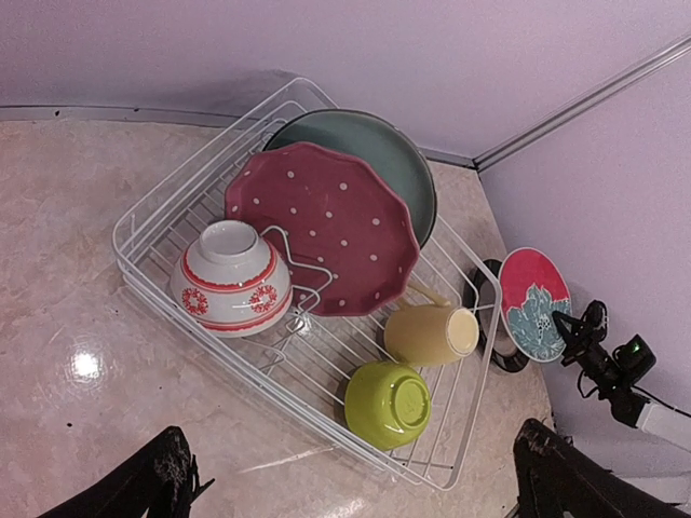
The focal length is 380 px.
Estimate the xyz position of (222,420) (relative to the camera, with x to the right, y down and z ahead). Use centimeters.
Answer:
(-12.3, 16.0, 34.5)

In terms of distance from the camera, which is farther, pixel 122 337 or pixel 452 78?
pixel 452 78

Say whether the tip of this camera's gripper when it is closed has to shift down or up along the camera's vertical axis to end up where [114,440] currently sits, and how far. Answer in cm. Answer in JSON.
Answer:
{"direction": "down", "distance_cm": 11.3}

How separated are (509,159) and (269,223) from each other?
0.72 meters

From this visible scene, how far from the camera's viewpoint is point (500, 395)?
631mm

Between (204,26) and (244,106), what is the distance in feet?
0.52

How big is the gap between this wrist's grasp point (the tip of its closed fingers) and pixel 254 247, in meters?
0.23

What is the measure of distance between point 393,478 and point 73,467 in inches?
14.68

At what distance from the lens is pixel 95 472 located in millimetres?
252

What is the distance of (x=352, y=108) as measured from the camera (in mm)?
565

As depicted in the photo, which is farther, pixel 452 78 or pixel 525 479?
pixel 452 78

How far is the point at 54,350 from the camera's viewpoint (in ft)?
0.88

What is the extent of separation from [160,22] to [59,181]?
193mm

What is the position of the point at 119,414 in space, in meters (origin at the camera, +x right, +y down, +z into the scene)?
(-0.207, 0.141, 0.286)

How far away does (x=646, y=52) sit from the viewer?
521 millimetres

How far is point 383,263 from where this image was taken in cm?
36.5

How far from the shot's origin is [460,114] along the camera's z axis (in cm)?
67.0

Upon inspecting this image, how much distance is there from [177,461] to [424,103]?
0.63 m

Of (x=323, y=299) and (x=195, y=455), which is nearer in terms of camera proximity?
(x=195, y=455)

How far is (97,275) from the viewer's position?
12.43 inches

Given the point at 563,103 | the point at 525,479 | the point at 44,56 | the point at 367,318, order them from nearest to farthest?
the point at 525,479 → the point at 44,56 → the point at 367,318 → the point at 563,103

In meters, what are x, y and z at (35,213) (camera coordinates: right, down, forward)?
(-0.309, -0.046, 0.289)

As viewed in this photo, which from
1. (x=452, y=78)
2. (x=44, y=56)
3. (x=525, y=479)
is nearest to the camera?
(x=525, y=479)

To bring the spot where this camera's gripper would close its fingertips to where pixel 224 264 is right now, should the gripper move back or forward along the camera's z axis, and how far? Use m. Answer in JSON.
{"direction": "forward", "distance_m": 0.192}

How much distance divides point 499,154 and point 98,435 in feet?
3.09

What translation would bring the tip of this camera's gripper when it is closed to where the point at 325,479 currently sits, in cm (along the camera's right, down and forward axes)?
(-2.5, 19.9, 29.0)

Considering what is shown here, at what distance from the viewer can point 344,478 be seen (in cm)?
39.8
